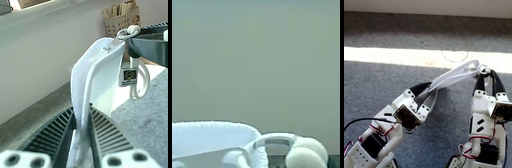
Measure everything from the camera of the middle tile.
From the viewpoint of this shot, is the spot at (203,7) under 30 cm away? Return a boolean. False
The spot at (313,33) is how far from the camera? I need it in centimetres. 45.3 cm
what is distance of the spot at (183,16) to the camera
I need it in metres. 0.454 m
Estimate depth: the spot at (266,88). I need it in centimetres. 48.3 cm
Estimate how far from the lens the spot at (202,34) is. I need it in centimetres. 46.1 cm
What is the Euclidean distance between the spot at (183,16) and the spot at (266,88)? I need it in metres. 0.123 m
